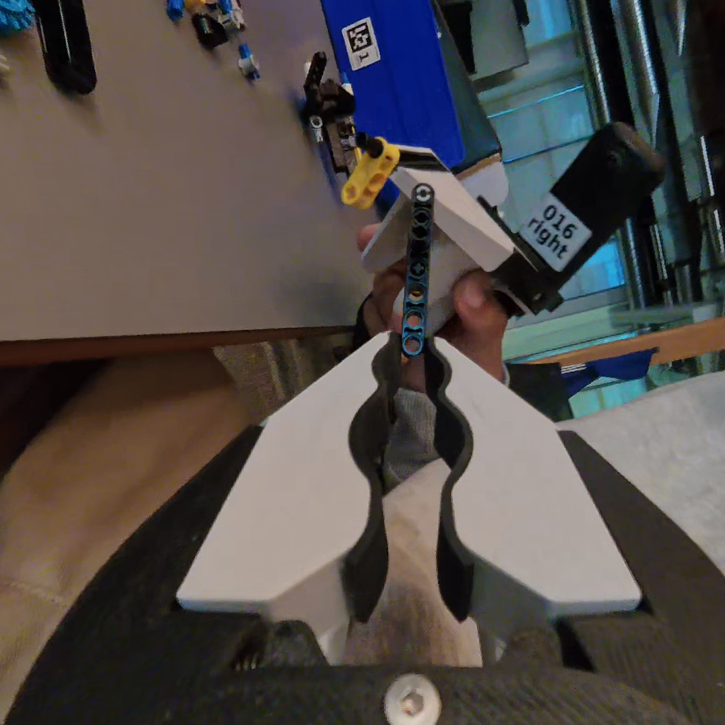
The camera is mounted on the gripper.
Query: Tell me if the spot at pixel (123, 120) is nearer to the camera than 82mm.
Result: No.
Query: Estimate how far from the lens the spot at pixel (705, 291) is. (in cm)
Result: ~408.7cm.
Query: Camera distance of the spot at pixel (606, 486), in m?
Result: ~0.076m.
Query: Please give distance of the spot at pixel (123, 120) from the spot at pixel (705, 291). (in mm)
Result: ~5171mm.
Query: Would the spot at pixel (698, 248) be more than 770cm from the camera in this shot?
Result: No.
